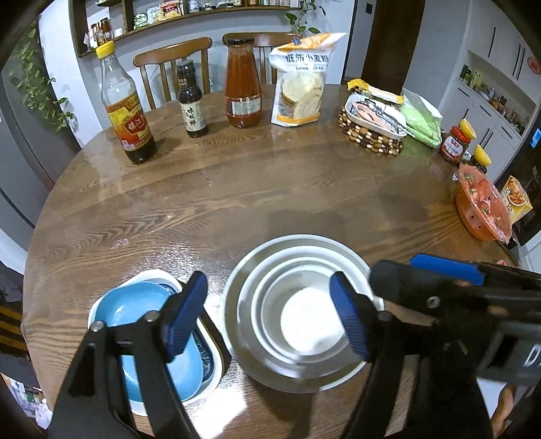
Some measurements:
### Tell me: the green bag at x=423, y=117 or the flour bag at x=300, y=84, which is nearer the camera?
The flour bag

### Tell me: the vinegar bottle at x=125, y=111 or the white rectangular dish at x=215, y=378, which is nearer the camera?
The white rectangular dish

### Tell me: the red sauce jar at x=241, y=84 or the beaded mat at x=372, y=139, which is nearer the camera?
The red sauce jar

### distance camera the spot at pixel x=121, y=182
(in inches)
11.8 in

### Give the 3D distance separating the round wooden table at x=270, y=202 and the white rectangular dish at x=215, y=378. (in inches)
8.8 in

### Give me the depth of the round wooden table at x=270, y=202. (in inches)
11.1 in

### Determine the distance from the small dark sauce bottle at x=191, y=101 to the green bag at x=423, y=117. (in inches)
20.5 in

